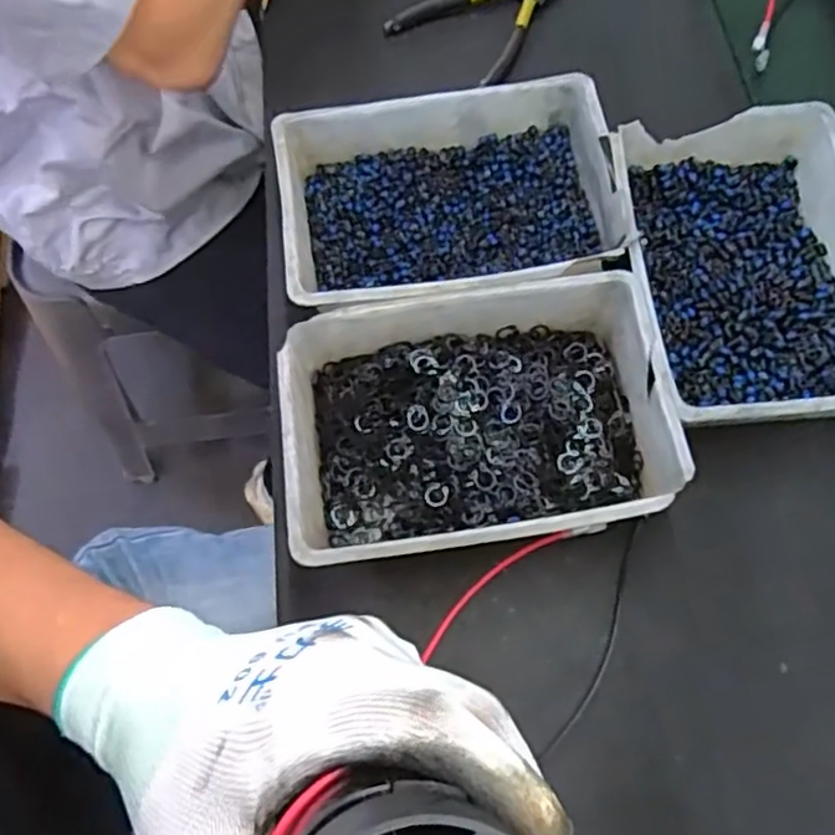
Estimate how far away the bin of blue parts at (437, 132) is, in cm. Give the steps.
Opposite edges: (281, 215), (622, 168)
Physical size ≈ 21.5 cm
Size in the image = sqrt((622 - 281)^2 + (215 - 168)^2) = 344 px
Focal length ≈ 760 px
Depth = focal length * physical size / size in the image = 760 * 21.5 / 344 = 47.5 cm
